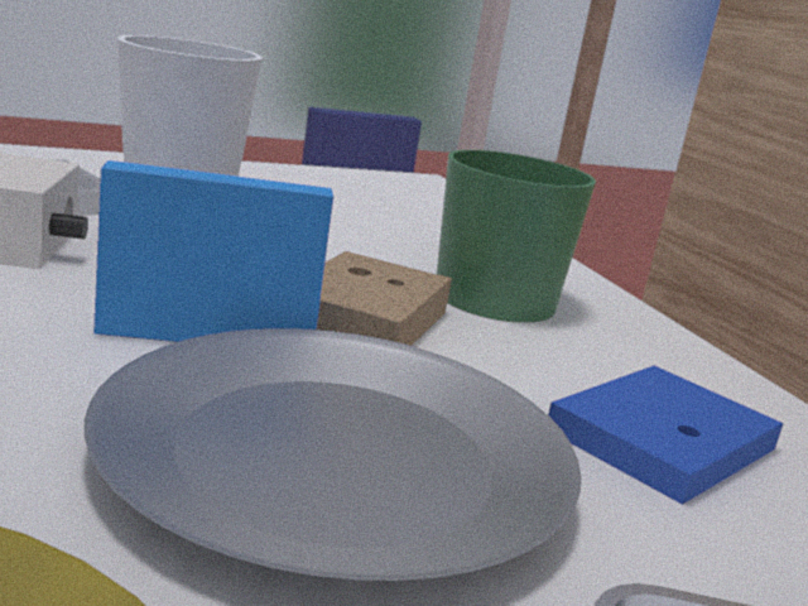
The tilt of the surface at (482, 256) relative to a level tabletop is 86 degrees.
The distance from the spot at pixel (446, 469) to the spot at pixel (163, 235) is 15 cm.
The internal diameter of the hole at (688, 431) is 1 cm.
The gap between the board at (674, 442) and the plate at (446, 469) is 1 cm.
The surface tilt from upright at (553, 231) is 4 degrees.
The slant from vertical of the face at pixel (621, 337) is 90 degrees.
